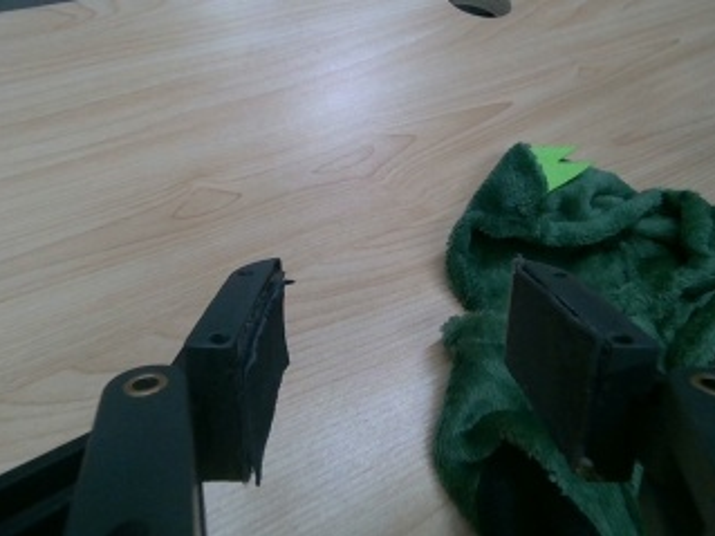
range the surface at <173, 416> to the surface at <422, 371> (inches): 5.3
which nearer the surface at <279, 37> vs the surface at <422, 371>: surface at <422, 371>
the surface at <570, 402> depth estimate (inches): 3.2
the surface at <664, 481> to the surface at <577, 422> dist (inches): 0.6
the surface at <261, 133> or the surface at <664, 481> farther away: surface at <261, 133>
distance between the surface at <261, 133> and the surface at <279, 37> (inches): 3.5
